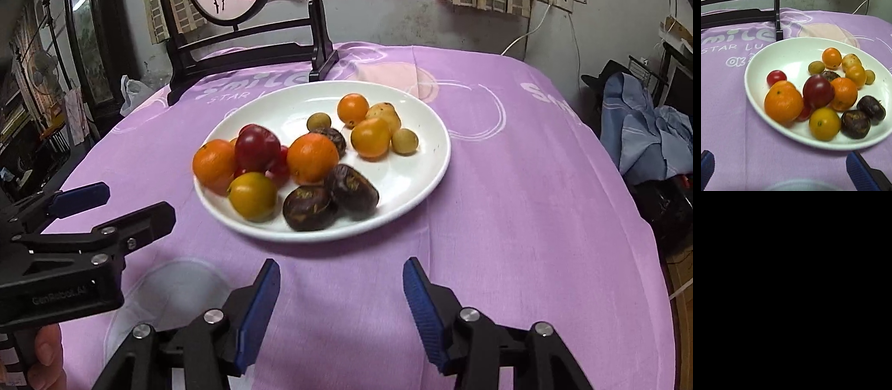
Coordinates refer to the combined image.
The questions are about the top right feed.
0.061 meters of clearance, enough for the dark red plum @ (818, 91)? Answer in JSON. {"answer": true}
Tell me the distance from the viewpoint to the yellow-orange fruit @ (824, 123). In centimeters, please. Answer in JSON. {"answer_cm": 18}
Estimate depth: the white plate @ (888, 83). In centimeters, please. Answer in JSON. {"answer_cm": 26}
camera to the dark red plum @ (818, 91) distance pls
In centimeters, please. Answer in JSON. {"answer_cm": 19}
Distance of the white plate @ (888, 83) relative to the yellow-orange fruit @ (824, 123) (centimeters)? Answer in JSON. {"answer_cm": 18}
